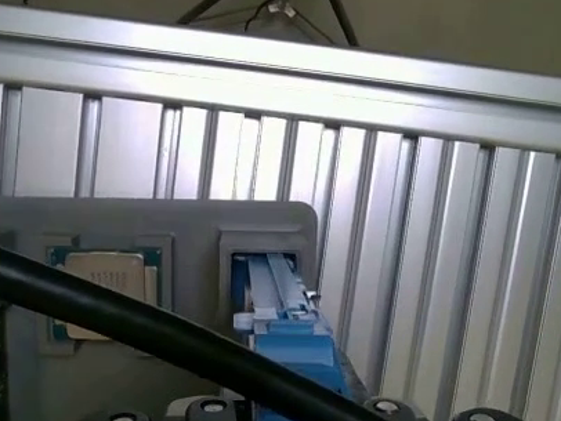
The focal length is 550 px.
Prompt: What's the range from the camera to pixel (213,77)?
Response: 10.7 inches

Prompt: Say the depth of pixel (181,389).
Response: 10.6 inches

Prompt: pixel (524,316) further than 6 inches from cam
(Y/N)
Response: Y

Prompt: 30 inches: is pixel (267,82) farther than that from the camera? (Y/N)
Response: N

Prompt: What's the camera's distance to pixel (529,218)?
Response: 11.5 inches

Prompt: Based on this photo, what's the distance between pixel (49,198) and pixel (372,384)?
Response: 7.5 inches

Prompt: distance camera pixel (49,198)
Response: 10.2 inches

